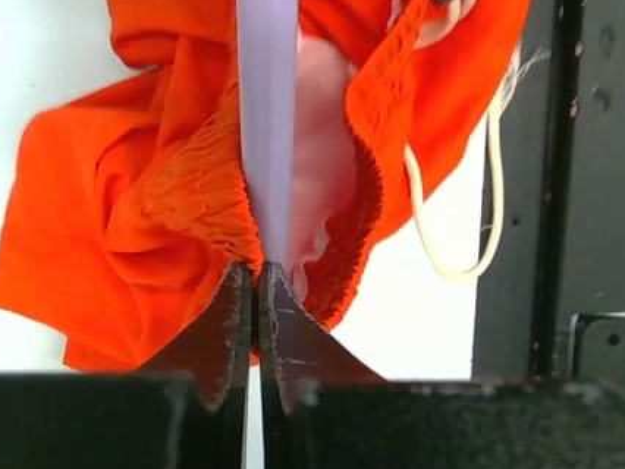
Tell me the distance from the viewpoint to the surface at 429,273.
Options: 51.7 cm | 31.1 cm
31.1 cm
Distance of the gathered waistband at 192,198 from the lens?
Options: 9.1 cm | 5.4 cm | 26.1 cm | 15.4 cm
15.4 cm
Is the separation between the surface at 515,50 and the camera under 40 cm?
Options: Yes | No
Yes
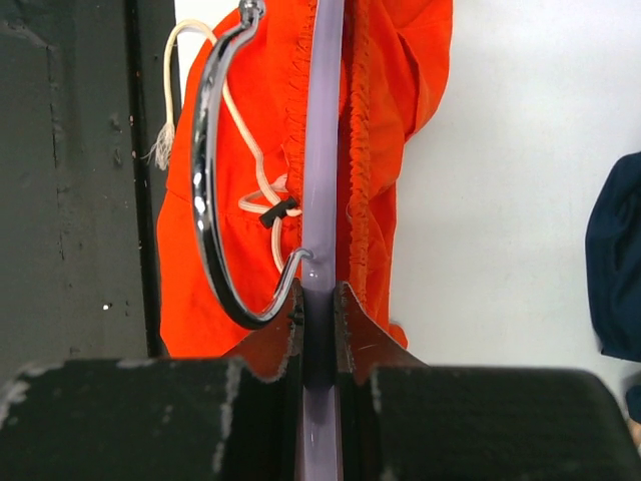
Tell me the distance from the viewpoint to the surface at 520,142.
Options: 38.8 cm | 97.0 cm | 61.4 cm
38.8 cm
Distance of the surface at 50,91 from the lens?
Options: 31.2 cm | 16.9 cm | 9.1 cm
31.2 cm
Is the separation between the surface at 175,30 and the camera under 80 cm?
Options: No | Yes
Yes
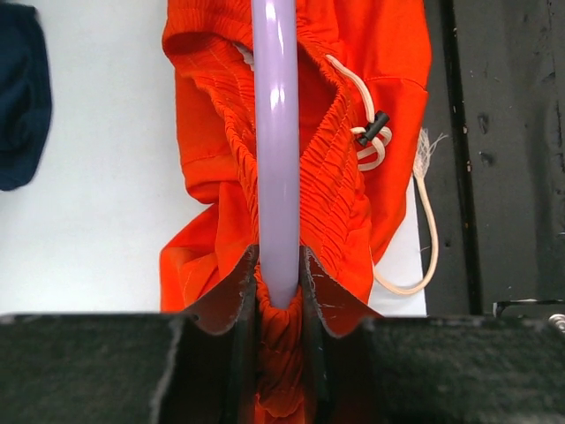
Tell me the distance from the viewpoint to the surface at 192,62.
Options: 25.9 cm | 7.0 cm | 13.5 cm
25.9 cm
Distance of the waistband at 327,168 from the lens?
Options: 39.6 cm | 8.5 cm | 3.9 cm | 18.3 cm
18.3 cm
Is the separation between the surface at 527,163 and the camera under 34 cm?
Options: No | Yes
Yes
